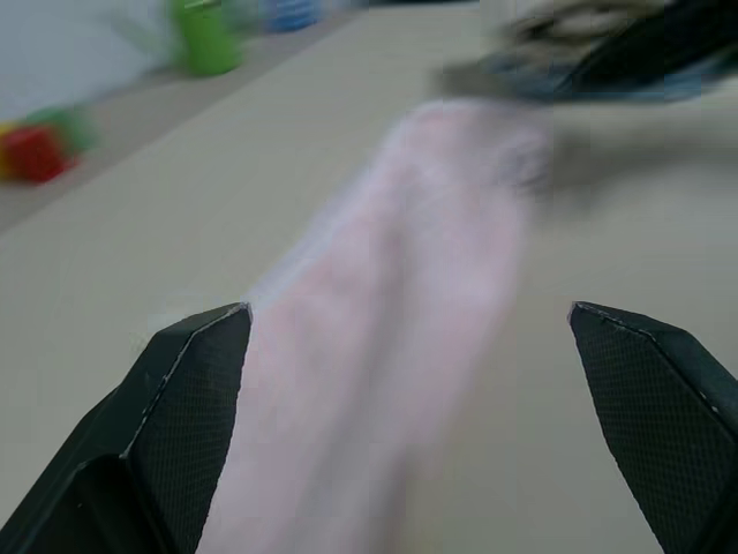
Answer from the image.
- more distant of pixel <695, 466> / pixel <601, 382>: Pixel <601, 382>.
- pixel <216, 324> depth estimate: 0.08 meters.
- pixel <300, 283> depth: 0.23 meters.
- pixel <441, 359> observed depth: 0.18 meters.
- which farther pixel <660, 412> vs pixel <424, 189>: Pixel <424, 189>.
